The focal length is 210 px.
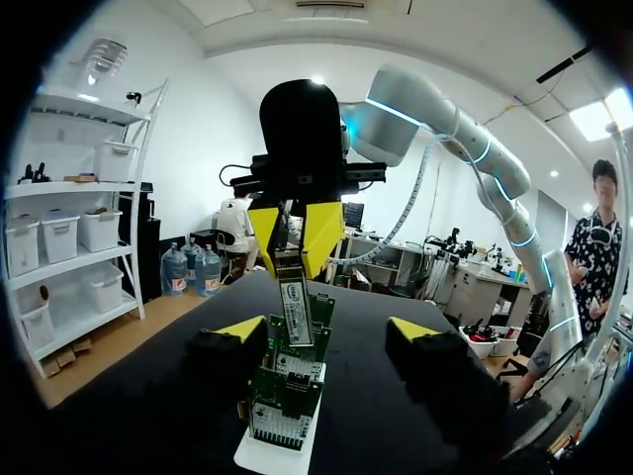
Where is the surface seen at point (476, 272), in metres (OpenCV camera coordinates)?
(1.449, 0.295, 1.616)

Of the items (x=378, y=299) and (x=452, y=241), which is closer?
(x=378, y=299)

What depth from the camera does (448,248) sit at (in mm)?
2040

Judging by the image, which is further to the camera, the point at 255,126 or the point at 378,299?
the point at 255,126

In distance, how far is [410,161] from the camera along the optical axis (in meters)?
2.83

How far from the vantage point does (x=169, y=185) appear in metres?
1.68

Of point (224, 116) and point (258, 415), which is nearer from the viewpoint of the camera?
point (258, 415)

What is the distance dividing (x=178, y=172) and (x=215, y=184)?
2.333 feet

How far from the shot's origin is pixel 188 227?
7.018ft

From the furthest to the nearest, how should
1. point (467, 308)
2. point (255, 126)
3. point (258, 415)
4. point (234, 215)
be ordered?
point (255, 126)
point (234, 215)
point (467, 308)
point (258, 415)

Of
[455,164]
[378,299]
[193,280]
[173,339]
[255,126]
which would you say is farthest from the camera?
[255,126]

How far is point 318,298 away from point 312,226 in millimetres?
143

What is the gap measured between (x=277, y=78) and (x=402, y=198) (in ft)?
7.91

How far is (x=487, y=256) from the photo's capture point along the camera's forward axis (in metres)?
2.36

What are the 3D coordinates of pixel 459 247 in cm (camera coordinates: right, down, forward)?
(139.6, 6.1, 186.3)

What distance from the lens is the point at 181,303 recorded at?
145.6 centimetres

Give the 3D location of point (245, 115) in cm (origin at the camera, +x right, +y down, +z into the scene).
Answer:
(-123.0, -194.0, 258.7)

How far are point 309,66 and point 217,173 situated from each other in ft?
5.88

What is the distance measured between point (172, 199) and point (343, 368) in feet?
7.67

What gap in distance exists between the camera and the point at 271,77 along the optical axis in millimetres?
1913

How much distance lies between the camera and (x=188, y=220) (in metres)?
2.11

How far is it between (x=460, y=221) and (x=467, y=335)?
192.0cm

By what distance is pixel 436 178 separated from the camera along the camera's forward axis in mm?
2767
